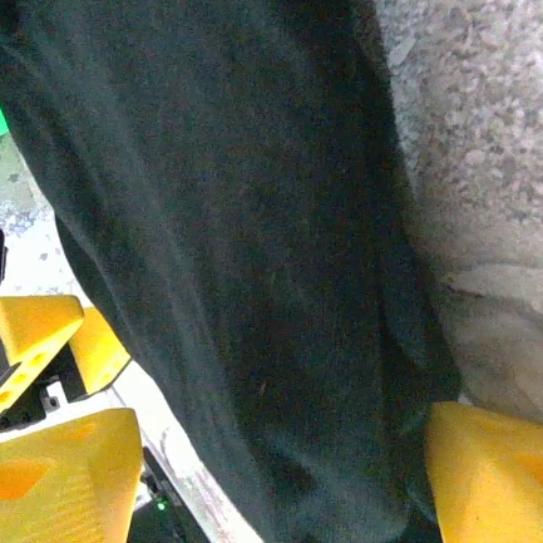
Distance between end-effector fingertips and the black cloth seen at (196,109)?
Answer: About 63 mm
